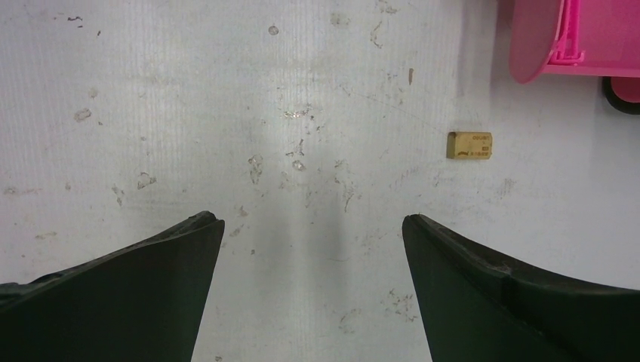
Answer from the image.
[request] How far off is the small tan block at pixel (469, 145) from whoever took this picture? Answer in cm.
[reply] Around 25.9 cm.
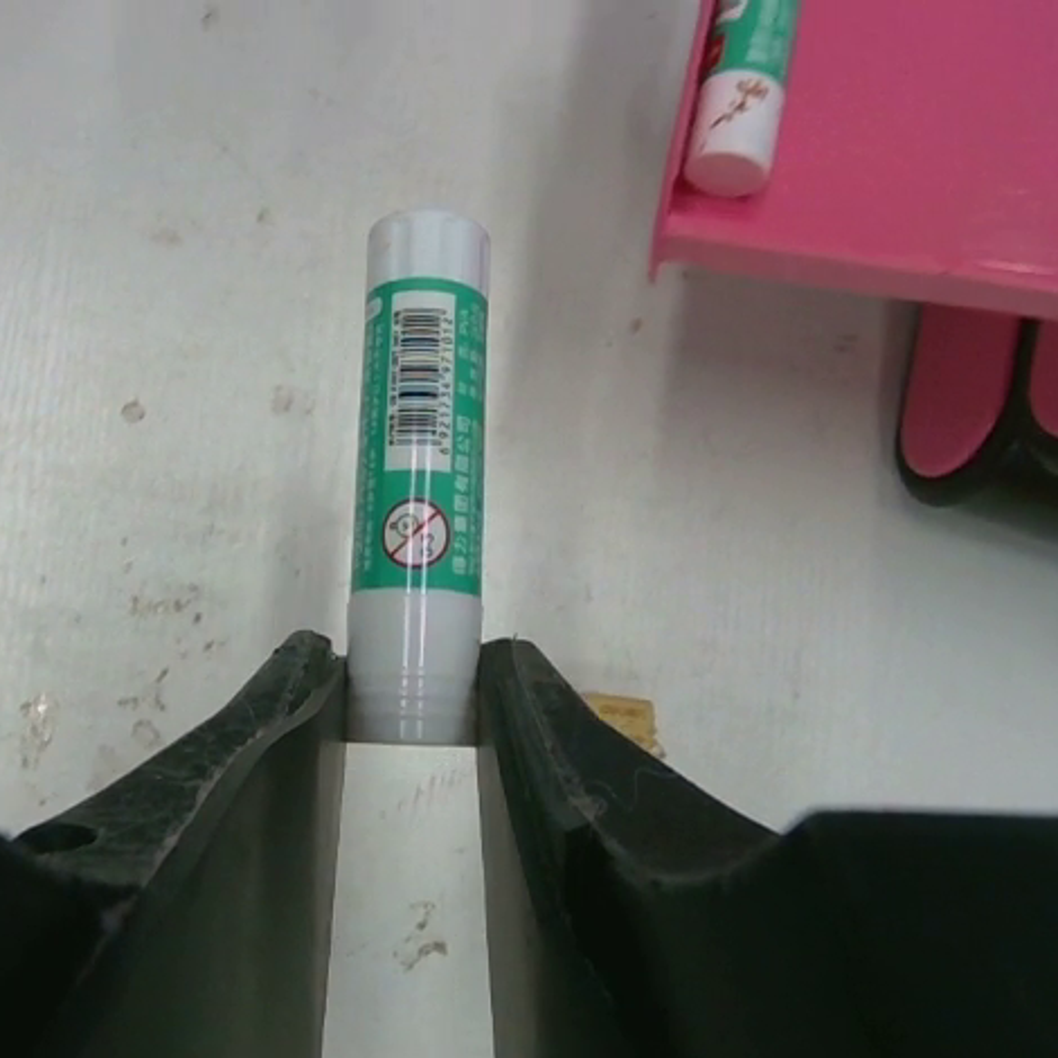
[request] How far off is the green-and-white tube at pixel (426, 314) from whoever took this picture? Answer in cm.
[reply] Around 14.4 cm.
